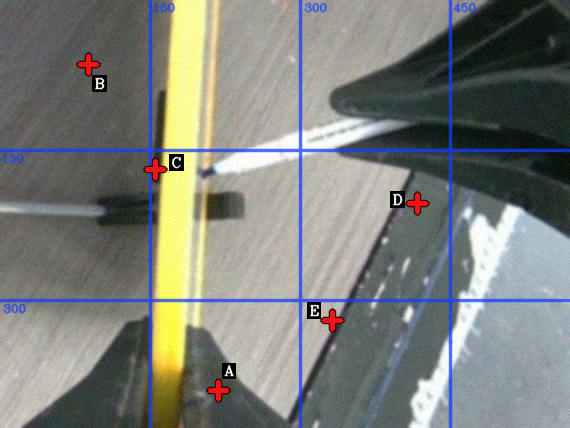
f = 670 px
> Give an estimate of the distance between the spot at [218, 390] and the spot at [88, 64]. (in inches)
Measured point to point, the spot at [218, 390] and the spot at [88, 64] are 9.2 inches apart.
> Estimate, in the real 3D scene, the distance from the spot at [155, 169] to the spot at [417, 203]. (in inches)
As the crow flies, the spot at [155, 169] to the spot at [417, 203] is 8.7 inches.
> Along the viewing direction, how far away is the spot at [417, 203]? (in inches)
From where the picture was taken, the spot at [417, 203] is about 19.0 inches away.
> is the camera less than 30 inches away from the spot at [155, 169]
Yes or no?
Yes
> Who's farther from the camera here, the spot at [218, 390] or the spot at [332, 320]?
Depth comparison of the spot at [218, 390] and the spot at [332, 320]: the farther is the spot at [332, 320].
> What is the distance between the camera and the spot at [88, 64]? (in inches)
From the lens, the spot at [88, 64] is about 11.8 inches away.
